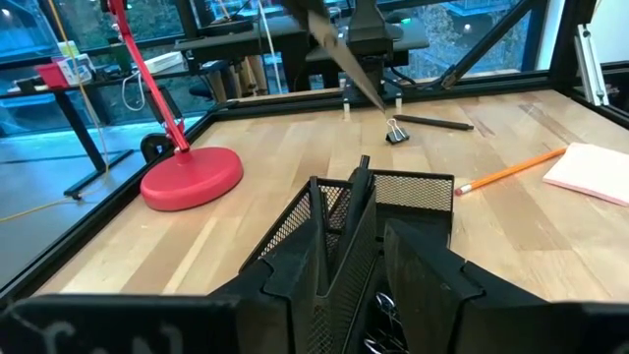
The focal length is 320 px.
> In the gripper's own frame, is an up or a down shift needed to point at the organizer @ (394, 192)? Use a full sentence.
In the gripper's frame, pointing straight at the organizer @ (394, 192) requires the gripper to move down.
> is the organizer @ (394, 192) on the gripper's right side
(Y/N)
Y.
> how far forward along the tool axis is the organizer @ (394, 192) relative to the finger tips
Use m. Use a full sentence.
The approach depth from the fingertips to the organizer @ (394, 192) is about 0.224m.
